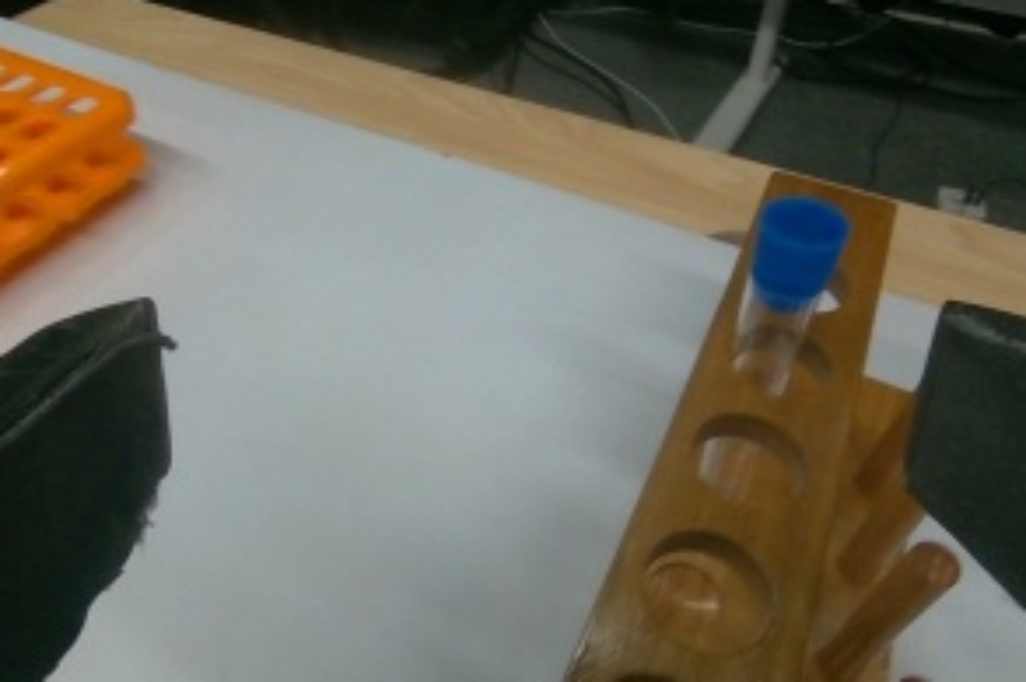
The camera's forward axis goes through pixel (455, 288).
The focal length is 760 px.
Write the position of the blue-capped test tube relative to the camera as x, y, z, in centimeters, using the axes x right, y down, z forward.
(6.6, -1.2, 14.5)
